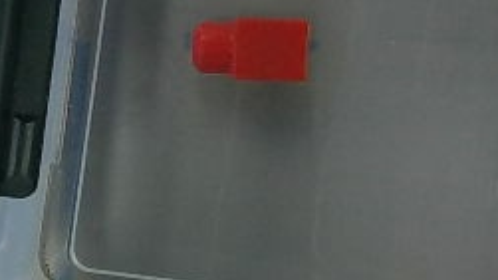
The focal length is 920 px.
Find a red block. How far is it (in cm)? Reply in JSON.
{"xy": [252, 48], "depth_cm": 46.2}
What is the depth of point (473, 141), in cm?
50.2
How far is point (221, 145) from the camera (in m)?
0.504
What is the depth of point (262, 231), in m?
0.507
